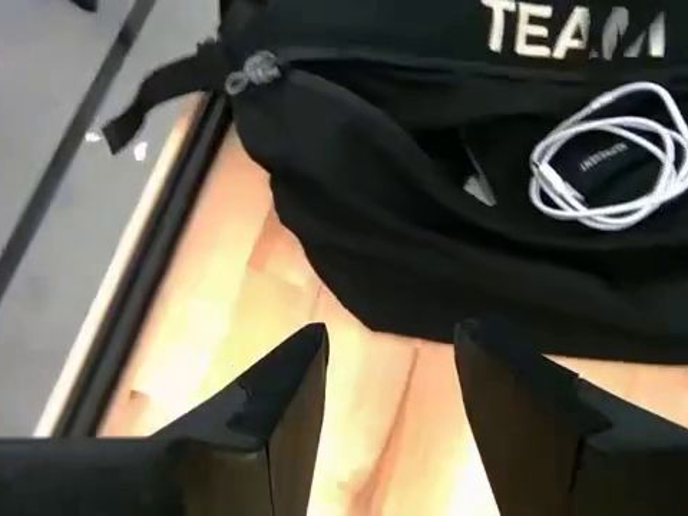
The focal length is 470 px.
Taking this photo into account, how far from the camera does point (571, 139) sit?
0.283 metres

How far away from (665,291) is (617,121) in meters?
0.105

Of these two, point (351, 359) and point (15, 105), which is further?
point (15, 105)

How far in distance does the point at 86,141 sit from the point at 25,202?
0.843 feet

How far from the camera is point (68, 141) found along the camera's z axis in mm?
1423

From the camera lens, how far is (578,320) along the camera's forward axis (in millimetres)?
274

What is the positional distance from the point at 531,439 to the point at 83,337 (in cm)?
31.9

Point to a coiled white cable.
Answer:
[615, 155]

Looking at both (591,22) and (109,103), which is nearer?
(591,22)

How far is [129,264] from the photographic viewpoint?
0.320 meters

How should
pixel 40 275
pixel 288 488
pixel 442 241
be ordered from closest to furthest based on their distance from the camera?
pixel 288 488 < pixel 442 241 < pixel 40 275

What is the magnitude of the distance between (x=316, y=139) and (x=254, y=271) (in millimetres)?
110

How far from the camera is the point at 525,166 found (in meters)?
0.287

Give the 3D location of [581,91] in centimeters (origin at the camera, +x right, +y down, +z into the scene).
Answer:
(14.5, -10.2, 28.0)

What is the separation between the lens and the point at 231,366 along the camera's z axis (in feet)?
1.018

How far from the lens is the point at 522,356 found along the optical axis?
0.273ft

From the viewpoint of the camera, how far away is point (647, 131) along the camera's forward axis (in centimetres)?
27.6

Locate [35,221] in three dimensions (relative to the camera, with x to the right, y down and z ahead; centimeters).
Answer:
(-91.1, -10.8, 137.6)
